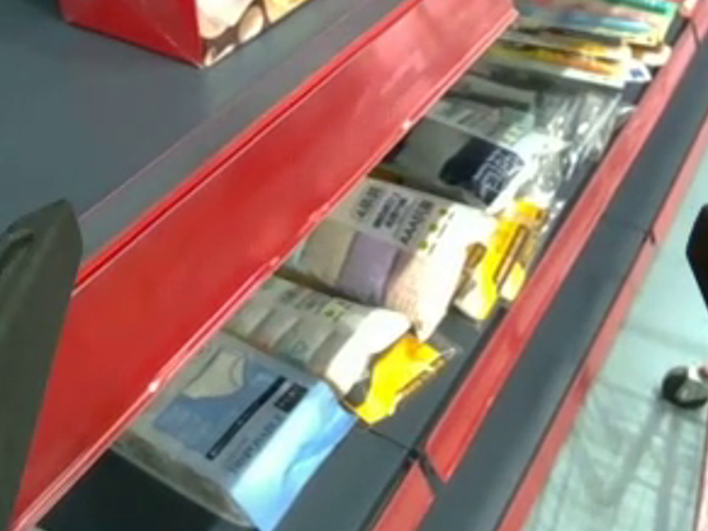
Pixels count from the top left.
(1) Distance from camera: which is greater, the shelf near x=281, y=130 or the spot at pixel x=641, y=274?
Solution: The spot at pixel x=641, y=274 is farther.
